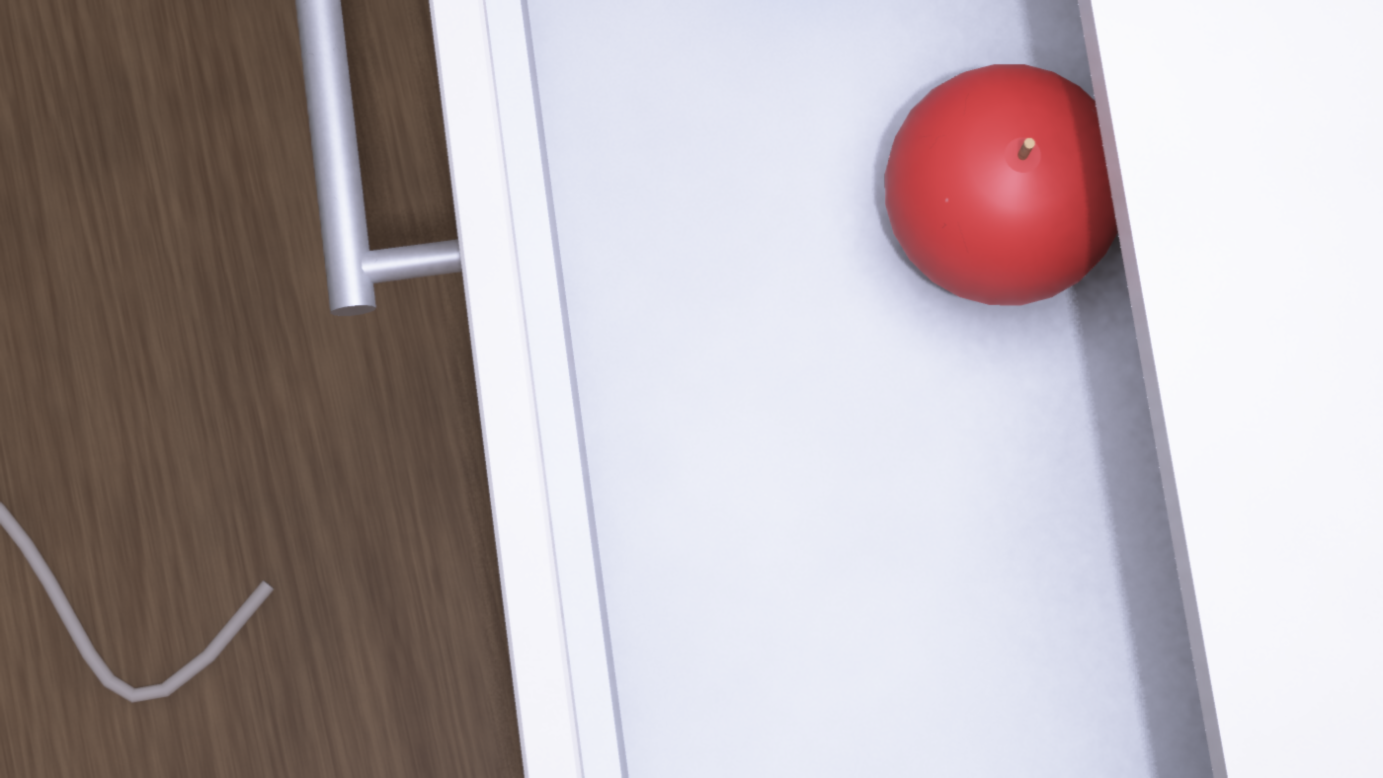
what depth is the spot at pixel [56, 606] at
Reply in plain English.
86.5 centimetres or so.

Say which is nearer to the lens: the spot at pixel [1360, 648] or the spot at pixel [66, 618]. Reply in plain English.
That would be the spot at pixel [1360, 648].

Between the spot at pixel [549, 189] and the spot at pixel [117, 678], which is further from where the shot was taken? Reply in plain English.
It's the spot at pixel [117, 678].

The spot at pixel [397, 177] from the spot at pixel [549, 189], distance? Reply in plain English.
About 36.6 centimetres, straight-line.

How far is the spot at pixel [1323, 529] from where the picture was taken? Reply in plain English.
Depth: 45.8 centimetres.

